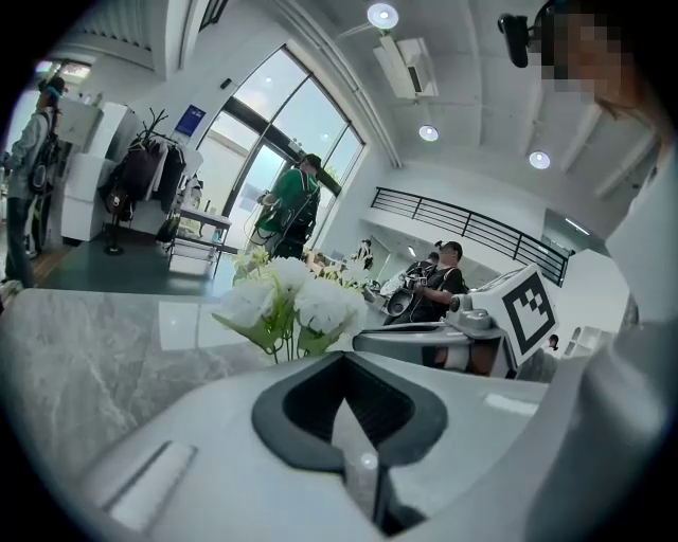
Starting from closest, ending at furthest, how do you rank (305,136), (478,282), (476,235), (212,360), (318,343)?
(318,343) → (212,360) → (305,136) → (476,235) → (478,282)

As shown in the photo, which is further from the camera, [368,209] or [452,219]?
[368,209]

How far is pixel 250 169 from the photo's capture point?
103.64 inches

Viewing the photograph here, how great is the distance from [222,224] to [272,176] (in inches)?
73.58

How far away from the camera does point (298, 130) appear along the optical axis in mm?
2826

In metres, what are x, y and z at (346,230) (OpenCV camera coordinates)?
(0.183, -1.392, 5.125)

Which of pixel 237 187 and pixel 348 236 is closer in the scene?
pixel 237 187

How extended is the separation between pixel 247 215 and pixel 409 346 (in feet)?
12.444

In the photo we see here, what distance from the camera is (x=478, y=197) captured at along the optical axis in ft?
11.109

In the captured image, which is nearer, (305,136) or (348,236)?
(305,136)

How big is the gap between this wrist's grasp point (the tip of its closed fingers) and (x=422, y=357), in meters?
0.068

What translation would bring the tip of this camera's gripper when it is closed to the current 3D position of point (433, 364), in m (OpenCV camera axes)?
(0.073, 0.028, 0.008)

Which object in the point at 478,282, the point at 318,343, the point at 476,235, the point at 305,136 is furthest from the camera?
the point at 478,282

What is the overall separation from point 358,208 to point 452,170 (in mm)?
3232

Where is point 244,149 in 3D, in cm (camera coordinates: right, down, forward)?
(-186.1, -236.2, 233.9)

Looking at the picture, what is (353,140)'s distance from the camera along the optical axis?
4016 millimetres

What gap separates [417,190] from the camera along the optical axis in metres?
4.472

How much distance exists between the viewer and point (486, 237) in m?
3.275

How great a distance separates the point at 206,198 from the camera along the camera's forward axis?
2.262m

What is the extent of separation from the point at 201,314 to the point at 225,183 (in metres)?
3.288

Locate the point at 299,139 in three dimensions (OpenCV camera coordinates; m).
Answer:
(-0.958, -3.049, 2.960)

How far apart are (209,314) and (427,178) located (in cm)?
590.7

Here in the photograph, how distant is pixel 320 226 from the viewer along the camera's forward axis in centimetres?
464.9

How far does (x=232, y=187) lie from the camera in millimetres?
2532

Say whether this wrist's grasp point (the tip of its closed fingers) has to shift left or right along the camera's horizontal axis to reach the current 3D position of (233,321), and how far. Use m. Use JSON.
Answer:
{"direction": "left", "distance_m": 0.085}

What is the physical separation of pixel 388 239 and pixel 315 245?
3141mm

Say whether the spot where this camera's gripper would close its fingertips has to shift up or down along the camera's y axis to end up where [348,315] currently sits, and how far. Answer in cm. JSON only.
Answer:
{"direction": "up", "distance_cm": 2.1}
